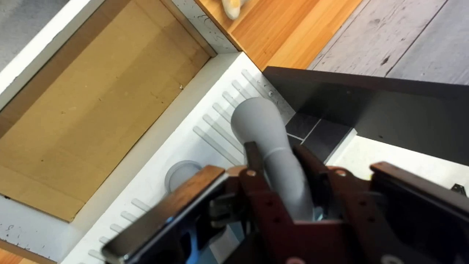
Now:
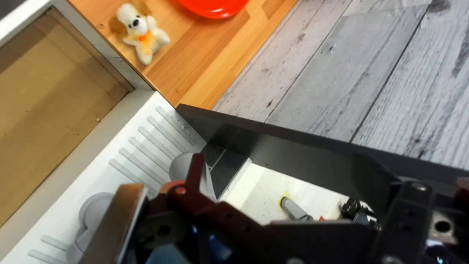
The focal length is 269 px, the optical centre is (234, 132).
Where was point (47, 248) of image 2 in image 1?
[136, 211]
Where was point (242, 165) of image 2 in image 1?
[344, 138]
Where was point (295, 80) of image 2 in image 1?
[425, 27]
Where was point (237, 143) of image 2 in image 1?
[340, 111]
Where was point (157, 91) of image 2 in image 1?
[242, 51]
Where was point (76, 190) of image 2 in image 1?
[162, 156]
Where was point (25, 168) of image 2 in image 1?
[117, 133]
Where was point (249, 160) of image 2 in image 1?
[353, 131]
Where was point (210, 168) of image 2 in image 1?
[301, 140]
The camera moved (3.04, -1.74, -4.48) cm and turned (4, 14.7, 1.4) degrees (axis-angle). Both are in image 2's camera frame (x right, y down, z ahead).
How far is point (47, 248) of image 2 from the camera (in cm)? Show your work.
Match in image 1: (136, 211)
Lens distortion: small
Corrected for the turn = (136, 211) rotated by (-4, -14.7, -1.4) degrees = (46, 249)
Disparity in x = 46 - 47 = -1 px, too small to triangulate
Estimated depth ≈ 31.9 cm
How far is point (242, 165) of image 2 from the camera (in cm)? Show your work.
Match in image 1: (344, 138)
Lens distortion: small
Corrected for the turn = (344, 138) rotated by (-4, -14.7, -1.4) degrees = (270, 154)
Disparity in x = 270 - 242 = 28 px
Pixels from centre = 270 - 234 = 36 px
Depth = (focal length · move right - pixels from centre · move ahead) / disparity = (269 · 3.04 - 36 · (-4.48)) / 28 = (817.76 - (-161.28)) / 28 = 979.04 / 28 = 35.0 cm
